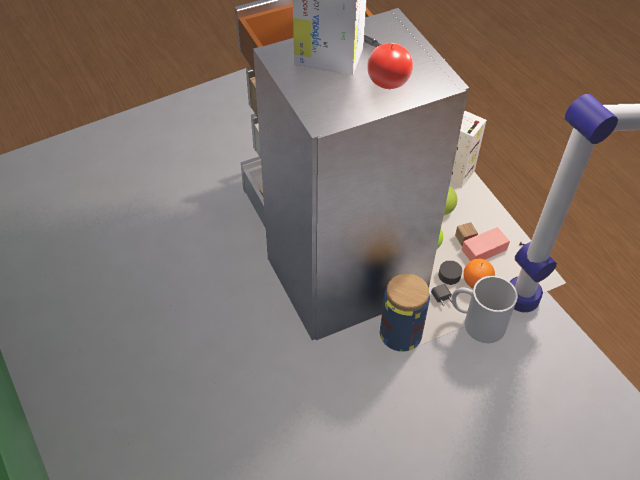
range the mug located at x=484, y=318 to the jar located at x=404, y=312 = 0.17m
depth of the jar located at x=404, y=312 = 1.44m
the mug located at x=484, y=318 distance from viewpoint = 1.49m
the block located at x=485, y=245 to the point at x=420, y=54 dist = 0.55m
nearest to cam (the point at x=420, y=54|the block located at x=485, y=245) = The point at x=420, y=54
est. distance the cap located at x=450, y=272 to the point at x=402, y=349 = 0.21m
distance camera to the point at x=22, y=44 = 3.40m
line length the point at x=22, y=44 to the point at x=287, y=75 = 2.57m
